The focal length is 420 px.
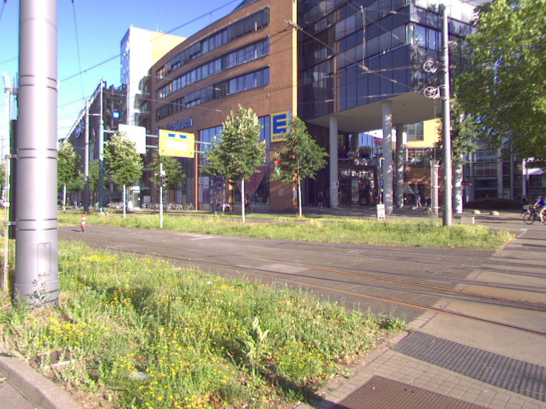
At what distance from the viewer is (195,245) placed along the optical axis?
15128 mm

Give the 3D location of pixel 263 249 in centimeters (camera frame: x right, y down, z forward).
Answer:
(-30, 143, 1376)

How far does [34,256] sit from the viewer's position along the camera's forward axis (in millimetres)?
10129

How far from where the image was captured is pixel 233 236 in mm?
18679

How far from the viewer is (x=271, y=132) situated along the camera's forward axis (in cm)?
4441

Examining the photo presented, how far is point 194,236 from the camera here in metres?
19.2

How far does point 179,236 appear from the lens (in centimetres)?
1899

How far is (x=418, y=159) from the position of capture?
7104cm

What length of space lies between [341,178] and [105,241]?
3294 centimetres

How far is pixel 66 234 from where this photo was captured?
799 inches

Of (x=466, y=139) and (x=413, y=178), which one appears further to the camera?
(x=413, y=178)

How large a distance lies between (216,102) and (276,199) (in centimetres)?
1580

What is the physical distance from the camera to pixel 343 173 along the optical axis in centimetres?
4650

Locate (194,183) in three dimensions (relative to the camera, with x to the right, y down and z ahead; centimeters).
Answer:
(-1050, -275, 5600)

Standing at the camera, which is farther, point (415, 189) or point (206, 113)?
point (415, 189)

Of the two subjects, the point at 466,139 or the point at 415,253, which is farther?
the point at 466,139

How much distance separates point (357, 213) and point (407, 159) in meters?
34.6

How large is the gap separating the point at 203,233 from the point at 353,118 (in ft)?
93.3

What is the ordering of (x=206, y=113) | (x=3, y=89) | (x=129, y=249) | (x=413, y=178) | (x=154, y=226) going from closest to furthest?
(x=3, y=89) → (x=129, y=249) → (x=154, y=226) → (x=206, y=113) → (x=413, y=178)

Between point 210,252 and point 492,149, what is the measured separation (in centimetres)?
2966

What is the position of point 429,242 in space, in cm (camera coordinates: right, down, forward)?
(556, 130, 1497)

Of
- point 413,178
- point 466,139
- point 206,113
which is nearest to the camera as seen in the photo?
point 466,139

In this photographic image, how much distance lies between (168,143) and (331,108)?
16598 millimetres
